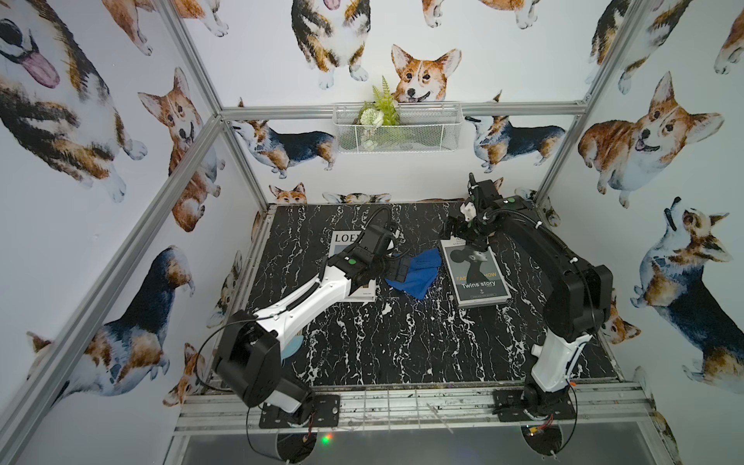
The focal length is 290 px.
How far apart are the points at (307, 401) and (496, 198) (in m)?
0.651
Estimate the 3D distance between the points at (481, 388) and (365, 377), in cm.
32.0
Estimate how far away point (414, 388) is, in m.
0.807
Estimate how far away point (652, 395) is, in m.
0.756
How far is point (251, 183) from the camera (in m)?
1.141
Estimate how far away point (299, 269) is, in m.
1.041
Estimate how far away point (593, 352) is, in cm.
84.8
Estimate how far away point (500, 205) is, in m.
0.643
